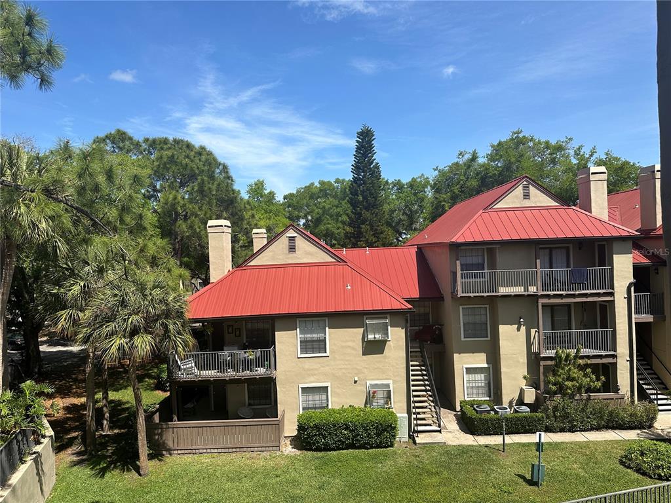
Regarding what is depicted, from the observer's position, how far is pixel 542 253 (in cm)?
1925

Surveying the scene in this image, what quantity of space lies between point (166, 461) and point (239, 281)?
752 centimetres

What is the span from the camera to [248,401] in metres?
18.1

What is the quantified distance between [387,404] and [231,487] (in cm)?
671

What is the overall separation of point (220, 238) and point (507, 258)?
44.2ft

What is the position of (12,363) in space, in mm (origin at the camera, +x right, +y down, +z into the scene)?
(-18037, 6244, 23203)

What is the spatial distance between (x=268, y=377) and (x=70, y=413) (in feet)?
34.2

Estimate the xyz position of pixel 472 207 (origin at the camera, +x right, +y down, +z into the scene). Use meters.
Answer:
(7.41, -2.40, 22.53)

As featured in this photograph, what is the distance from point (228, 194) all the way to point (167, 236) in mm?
6691

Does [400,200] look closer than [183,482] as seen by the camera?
No

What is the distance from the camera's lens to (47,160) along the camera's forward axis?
14.6 meters

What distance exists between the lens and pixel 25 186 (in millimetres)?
13242

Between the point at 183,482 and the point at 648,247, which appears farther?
the point at 648,247

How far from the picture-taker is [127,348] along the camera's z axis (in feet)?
42.0

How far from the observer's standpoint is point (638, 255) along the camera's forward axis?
20.1 meters

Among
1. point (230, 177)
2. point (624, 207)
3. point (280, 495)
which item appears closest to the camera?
point (280, 495)

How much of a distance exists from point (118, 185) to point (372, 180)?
146ft

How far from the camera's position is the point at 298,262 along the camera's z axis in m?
19.9

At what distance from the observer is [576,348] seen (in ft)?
58.4

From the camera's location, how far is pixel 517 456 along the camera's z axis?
14.4 metres

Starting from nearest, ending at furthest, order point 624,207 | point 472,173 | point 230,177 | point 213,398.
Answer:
point 213,398, point 624,207, point 230,177, point 472,173

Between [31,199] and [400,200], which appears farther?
[400,200]

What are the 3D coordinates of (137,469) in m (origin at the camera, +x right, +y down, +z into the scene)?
(-6.77, 7.47, 14.19)
